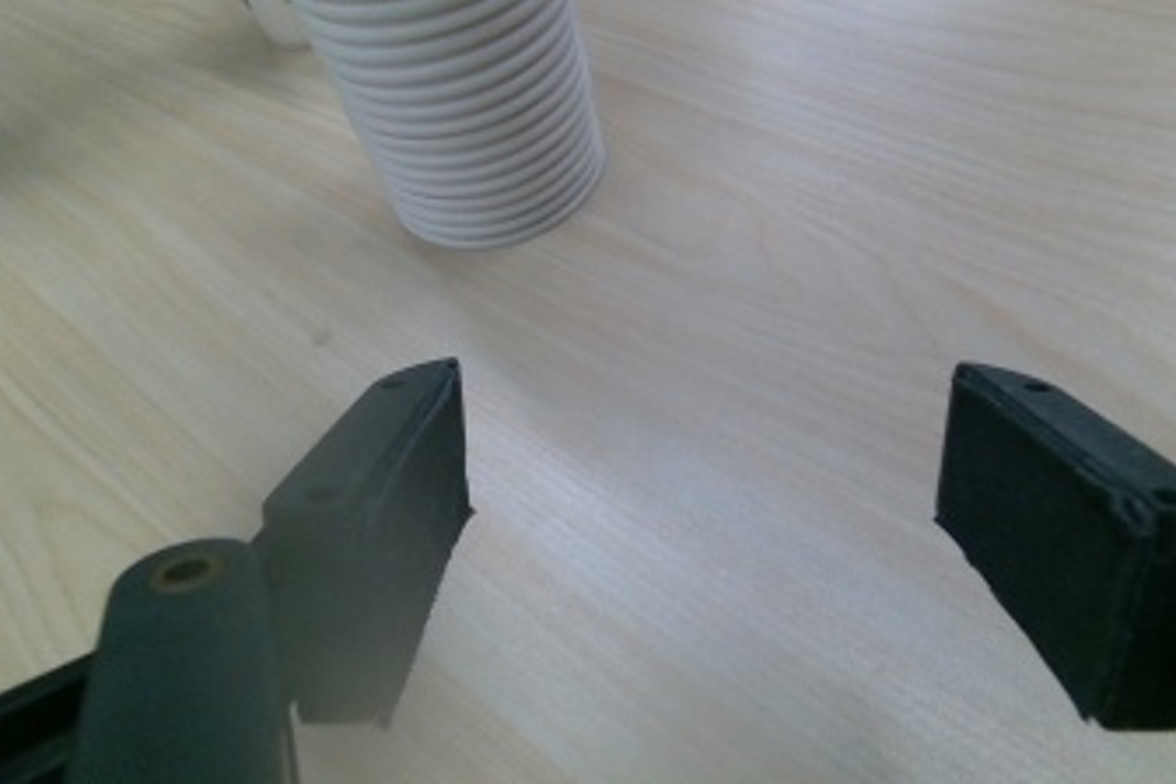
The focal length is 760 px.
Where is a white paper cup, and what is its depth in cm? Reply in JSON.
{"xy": [439, 22], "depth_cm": 17.7}
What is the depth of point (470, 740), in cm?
15.1
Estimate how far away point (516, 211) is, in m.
0.226
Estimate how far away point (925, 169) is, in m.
0.228
